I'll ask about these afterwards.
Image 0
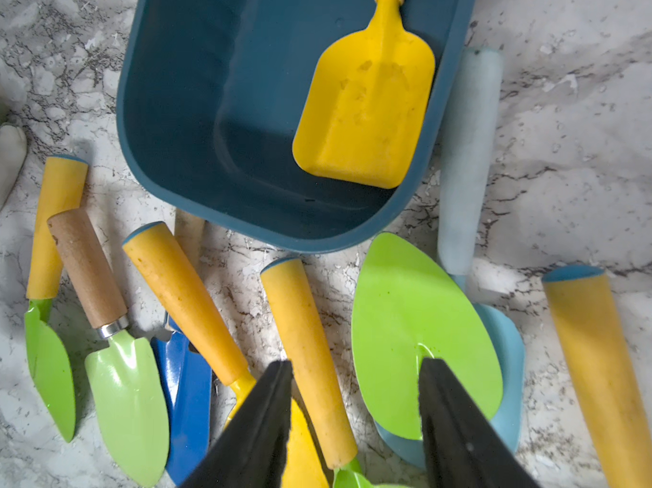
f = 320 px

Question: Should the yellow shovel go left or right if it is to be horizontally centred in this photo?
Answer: right

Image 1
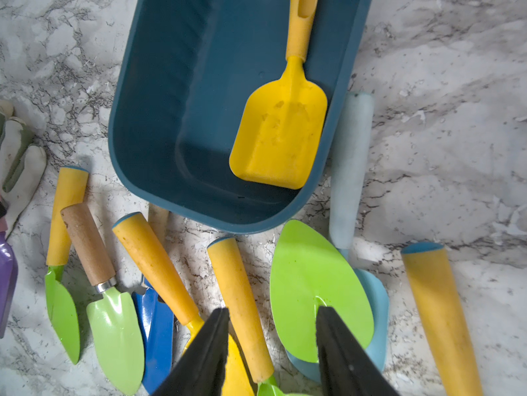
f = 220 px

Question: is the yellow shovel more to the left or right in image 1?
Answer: left

